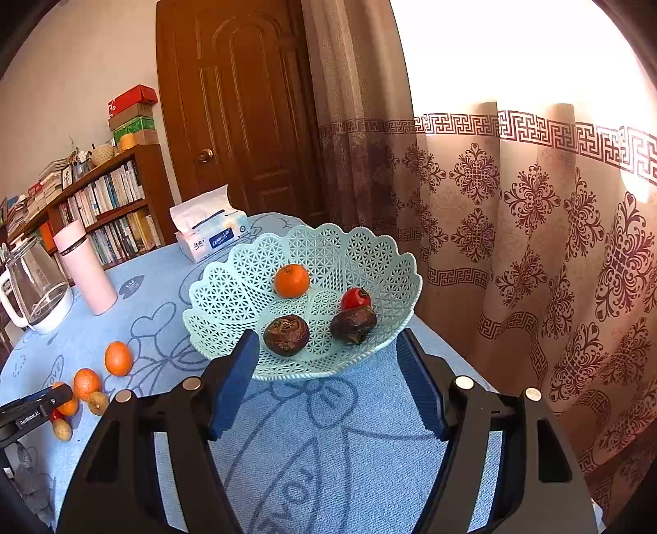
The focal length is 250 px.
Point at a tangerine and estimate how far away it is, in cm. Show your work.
Location: (290, 280)
Edge pixels: (274, 281), (309, 281)
Span in pixels = 309 − 274 = 35 px
Real span ≈ 3.9 cm
Depth = focal length × real span / span in pixels = 250 × 3.9 / 35 = 27.9 cm
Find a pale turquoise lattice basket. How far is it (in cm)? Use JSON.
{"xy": [233, 297], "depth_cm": 26.3}
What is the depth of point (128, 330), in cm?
26.1
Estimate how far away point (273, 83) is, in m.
0.992
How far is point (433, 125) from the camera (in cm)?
46.1
